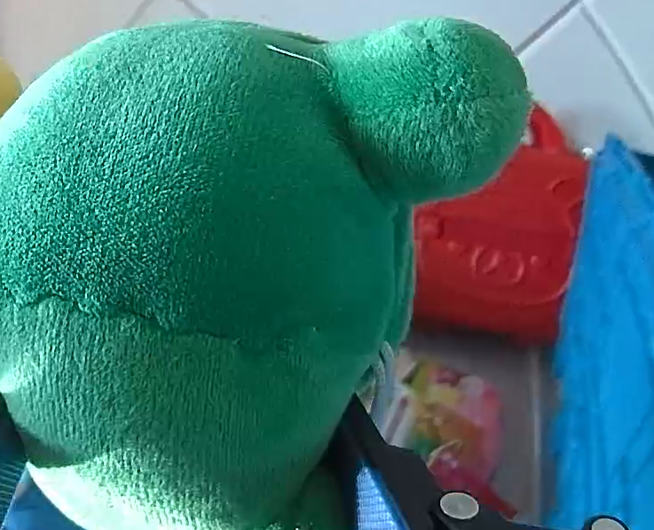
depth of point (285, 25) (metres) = 0.705
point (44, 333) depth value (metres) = 0.082
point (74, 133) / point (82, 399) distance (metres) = 0.045
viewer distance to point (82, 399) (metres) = 0.083
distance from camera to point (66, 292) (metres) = 0.080
